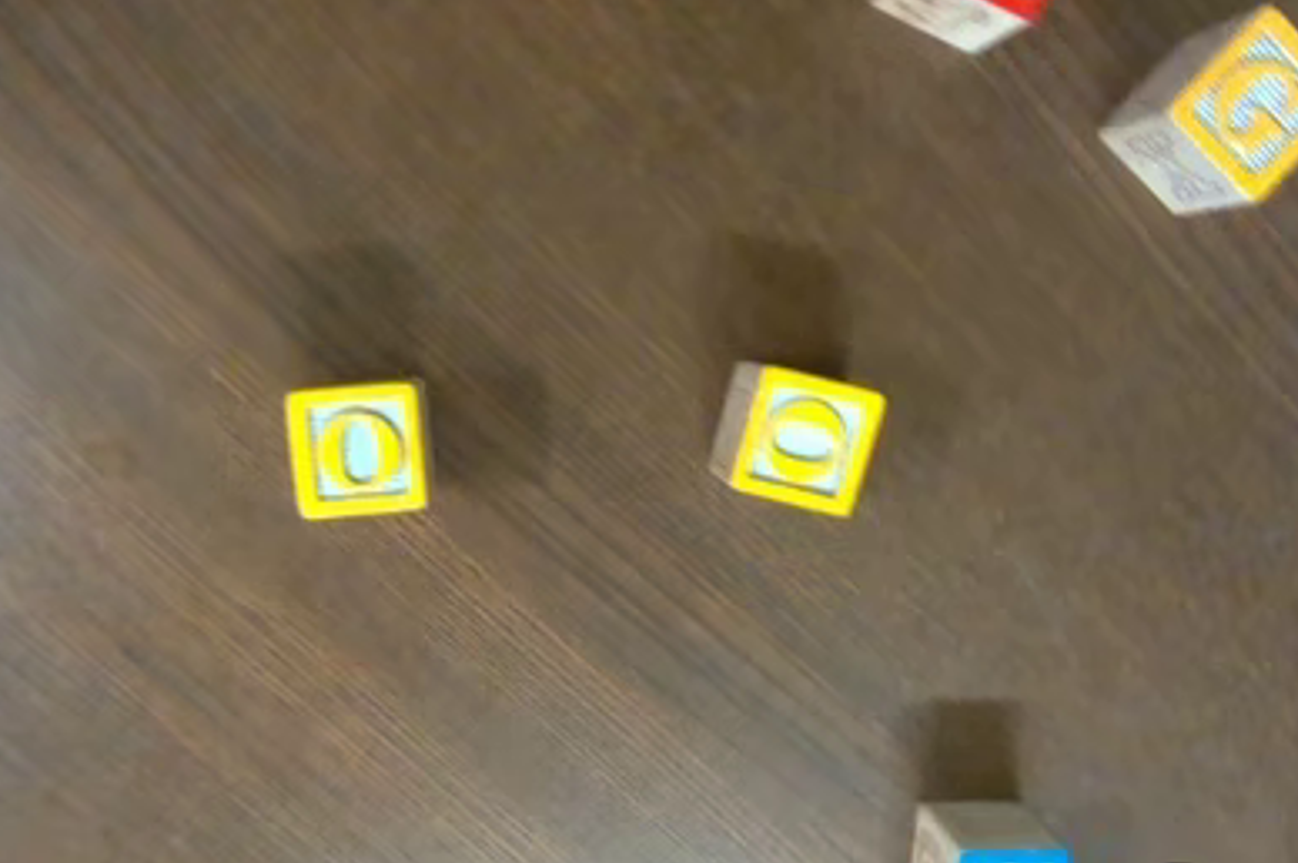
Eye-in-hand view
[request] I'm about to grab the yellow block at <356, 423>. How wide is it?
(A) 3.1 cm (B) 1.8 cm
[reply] A
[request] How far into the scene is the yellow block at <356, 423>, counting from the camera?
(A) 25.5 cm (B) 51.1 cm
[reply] A
